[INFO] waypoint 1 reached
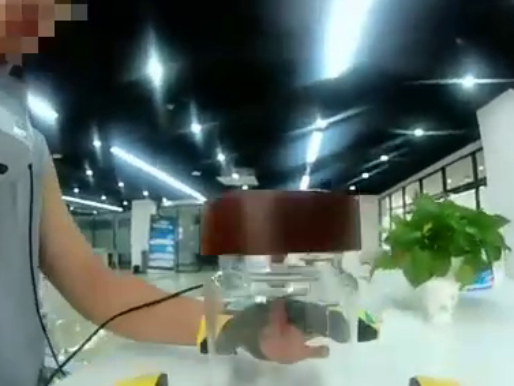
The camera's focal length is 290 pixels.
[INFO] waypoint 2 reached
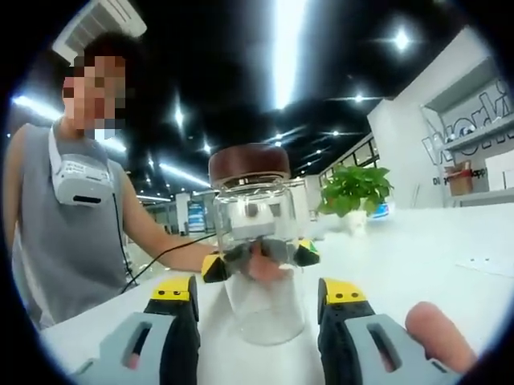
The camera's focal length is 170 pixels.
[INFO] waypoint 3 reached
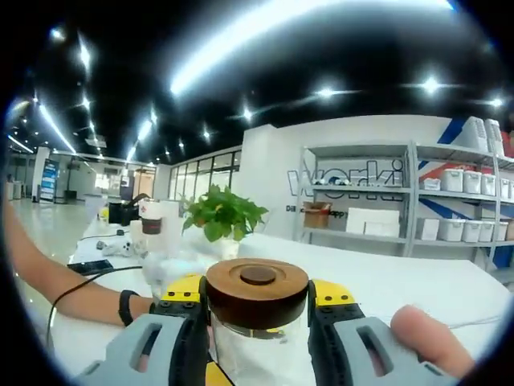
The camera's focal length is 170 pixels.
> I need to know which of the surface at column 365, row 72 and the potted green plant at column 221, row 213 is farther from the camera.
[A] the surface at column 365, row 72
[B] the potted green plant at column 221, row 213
A
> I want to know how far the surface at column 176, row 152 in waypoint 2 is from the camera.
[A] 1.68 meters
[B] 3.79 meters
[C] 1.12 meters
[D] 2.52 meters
B
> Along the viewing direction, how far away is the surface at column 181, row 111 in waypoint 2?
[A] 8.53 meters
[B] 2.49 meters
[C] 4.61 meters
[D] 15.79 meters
B
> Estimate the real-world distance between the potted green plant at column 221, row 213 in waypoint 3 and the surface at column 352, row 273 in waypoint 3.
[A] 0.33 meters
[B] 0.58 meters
B
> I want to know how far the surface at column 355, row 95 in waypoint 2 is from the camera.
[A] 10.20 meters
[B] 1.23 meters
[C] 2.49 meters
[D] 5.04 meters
C
